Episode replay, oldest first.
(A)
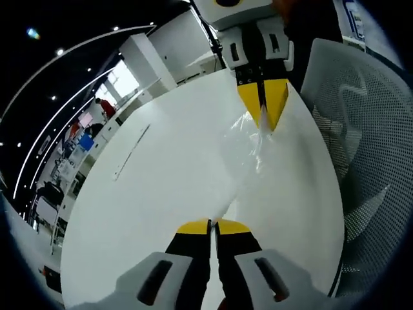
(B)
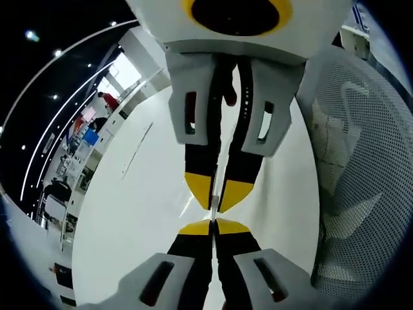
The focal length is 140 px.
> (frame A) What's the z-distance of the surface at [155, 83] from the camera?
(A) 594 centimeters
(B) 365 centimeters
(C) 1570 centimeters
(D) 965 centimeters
(B) 365 centimeters
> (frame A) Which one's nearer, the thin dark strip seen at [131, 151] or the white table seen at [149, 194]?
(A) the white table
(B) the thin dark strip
(A) the white table
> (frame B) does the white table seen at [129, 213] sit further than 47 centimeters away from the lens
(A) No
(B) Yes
(A) No
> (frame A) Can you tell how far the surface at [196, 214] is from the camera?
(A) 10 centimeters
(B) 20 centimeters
(B) 20 centimeters
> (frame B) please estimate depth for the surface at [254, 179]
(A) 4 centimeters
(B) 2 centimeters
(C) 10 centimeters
(C) 10 centimeters
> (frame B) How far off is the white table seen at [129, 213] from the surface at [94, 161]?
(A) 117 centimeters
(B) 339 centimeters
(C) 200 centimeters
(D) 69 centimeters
(B) 339 centimeters
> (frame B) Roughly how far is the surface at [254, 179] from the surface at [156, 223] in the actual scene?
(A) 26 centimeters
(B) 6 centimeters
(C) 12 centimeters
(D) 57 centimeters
(A) 26 centimeters
